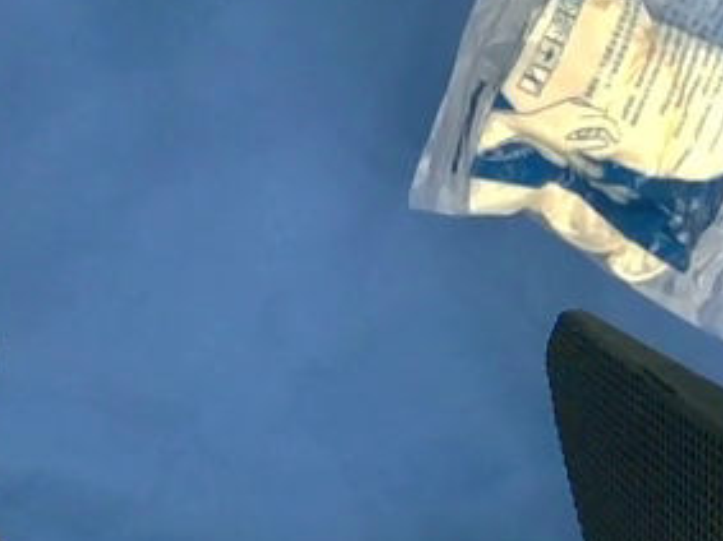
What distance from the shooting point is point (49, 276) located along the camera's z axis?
11.52 inches

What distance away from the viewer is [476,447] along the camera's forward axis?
33.1cm

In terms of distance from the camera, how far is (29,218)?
0.930ft

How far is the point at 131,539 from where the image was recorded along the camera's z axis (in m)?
0.338

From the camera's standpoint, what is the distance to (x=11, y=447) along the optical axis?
32.1cm

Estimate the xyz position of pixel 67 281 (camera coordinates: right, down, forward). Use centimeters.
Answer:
(-8.8, 0.3, 29.4)

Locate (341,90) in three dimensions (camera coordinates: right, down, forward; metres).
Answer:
(-0.006, -0.049, 0.270)

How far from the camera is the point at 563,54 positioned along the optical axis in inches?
10.13

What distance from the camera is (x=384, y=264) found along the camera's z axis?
0.296m

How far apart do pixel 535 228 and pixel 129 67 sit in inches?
4.87

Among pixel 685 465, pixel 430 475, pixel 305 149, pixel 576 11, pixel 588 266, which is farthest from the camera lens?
pixel 430 475

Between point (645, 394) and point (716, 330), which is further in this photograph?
point (716, 330)

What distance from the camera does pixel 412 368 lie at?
0.315 meters

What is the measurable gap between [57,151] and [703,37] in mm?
178

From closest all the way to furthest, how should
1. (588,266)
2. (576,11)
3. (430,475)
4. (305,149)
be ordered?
(576,11) → (305,149) → (588,266) → (430,475)

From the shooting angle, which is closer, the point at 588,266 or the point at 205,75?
the point at 205,75

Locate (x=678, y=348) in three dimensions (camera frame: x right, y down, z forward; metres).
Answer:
(0.095, 0.023, 0.314)

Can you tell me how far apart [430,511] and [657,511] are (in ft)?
0.770

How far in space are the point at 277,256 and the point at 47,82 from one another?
8.2 cm

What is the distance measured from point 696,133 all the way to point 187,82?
0.449ft

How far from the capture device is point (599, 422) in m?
0.134

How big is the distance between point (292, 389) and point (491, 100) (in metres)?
0.113

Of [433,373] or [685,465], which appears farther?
[433,373]
